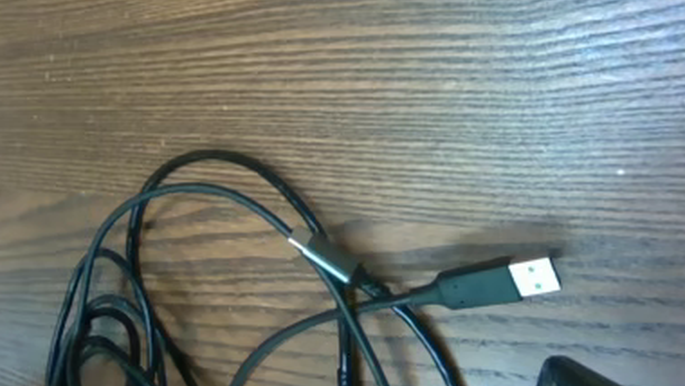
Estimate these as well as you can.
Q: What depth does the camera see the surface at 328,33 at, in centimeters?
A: 23.8 centimeters.
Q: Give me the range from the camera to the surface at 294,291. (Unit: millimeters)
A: 259 millimeters.
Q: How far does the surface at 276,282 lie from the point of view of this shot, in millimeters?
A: 263 millimeters.
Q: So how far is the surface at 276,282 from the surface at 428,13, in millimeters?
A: 129 millimeters.
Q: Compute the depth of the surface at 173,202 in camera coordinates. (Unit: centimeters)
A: 28.4 centimeters.
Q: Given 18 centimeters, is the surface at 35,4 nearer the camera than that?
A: No.
